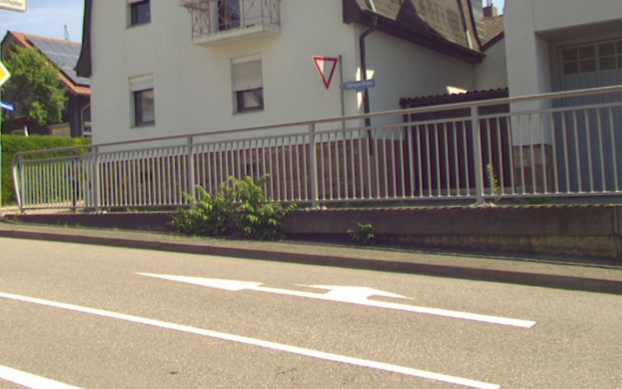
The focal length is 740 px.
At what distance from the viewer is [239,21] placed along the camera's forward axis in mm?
18400

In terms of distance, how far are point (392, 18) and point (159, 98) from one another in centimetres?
663

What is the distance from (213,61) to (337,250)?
1001cm

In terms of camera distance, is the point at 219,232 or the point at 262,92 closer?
the point at 219,232

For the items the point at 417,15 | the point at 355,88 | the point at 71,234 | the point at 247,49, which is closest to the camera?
the point at 71,234

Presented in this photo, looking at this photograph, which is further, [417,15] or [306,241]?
[417,15]

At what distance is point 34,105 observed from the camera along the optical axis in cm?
3347

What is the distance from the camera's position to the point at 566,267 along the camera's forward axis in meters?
8.75

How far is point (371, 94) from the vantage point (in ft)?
57.5

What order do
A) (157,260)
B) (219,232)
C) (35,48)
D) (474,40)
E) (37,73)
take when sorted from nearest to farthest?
(157,260) < (219,232) < (474,40) < (37,73) < (35,48)

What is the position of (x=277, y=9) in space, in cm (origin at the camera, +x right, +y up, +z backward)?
(-83, 442, -1783)

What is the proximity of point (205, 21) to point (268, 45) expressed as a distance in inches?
85.1

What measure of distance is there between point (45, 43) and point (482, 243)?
35.5 m

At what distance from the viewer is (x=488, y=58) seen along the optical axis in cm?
2403

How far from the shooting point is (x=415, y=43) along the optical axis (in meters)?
19.6

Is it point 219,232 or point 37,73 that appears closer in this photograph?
point 219,232

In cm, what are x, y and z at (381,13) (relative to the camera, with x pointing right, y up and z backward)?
(168, 422, -1776)

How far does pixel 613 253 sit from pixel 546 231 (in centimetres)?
72

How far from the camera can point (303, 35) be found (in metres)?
17.5

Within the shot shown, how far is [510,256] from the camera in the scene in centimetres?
939

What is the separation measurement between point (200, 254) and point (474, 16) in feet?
58.0

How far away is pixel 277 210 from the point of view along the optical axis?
36.6 feet

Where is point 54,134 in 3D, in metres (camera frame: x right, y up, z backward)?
(-13.52, 3.03, -37.43)
